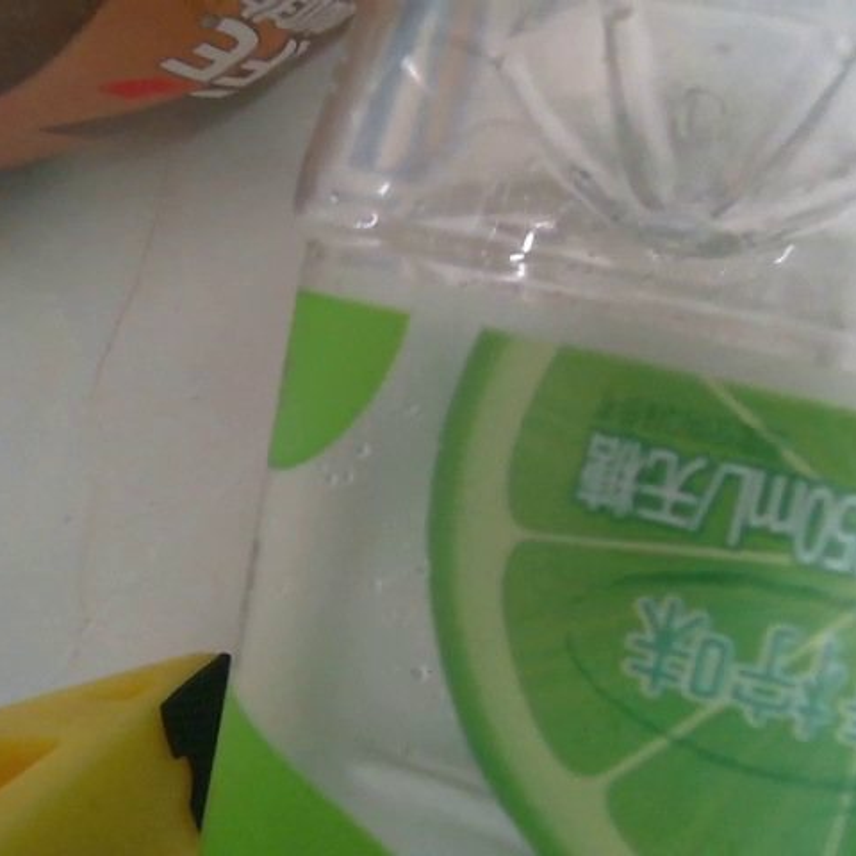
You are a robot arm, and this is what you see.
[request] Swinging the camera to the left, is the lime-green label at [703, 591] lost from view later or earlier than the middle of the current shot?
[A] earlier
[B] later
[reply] A
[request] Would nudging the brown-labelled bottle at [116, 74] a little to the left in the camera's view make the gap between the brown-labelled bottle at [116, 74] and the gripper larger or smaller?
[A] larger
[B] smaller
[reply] A
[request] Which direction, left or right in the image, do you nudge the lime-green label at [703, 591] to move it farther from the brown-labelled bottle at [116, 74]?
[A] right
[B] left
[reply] A
